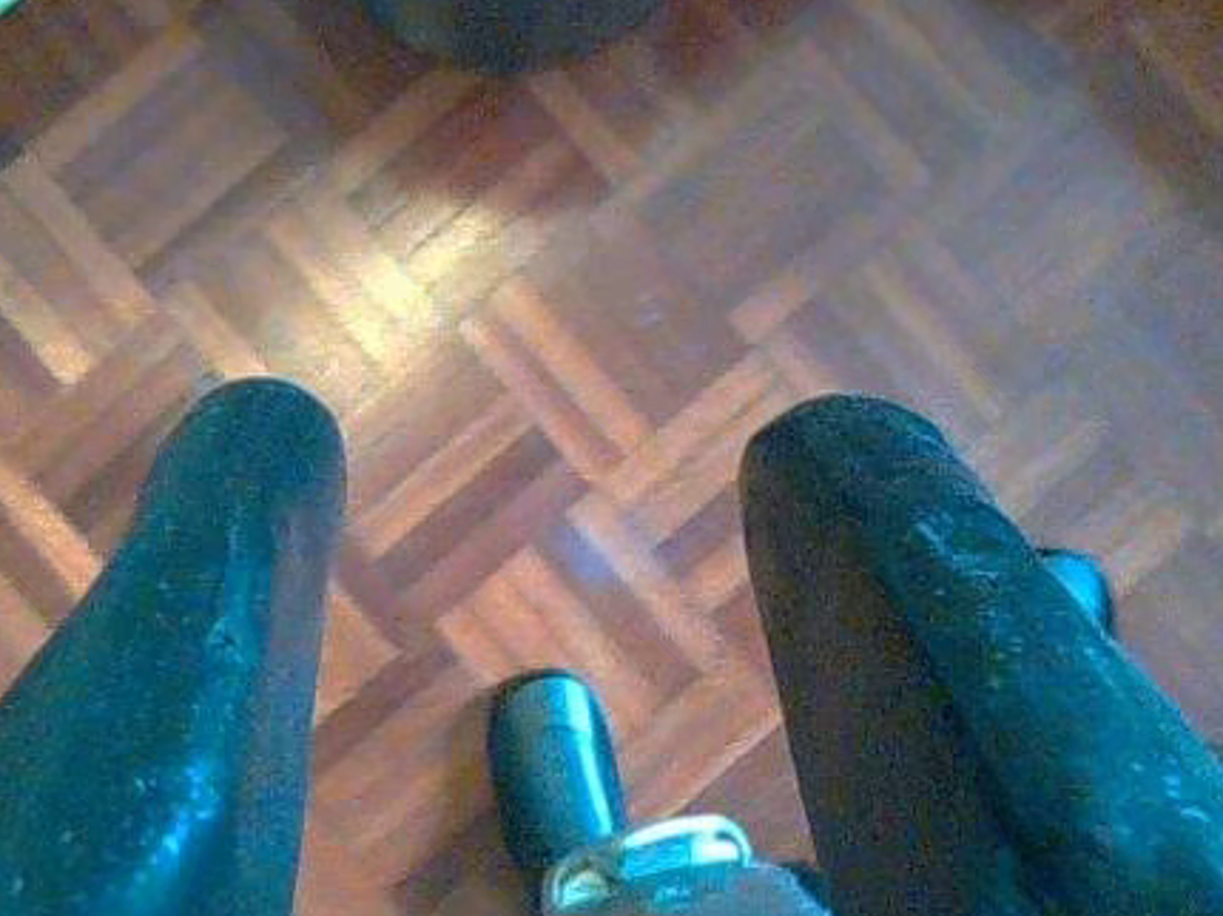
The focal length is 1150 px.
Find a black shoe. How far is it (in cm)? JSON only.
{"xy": [556, 786], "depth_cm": 60.7}
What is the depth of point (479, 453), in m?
0.668
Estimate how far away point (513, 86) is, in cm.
68.0
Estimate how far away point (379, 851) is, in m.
0.656
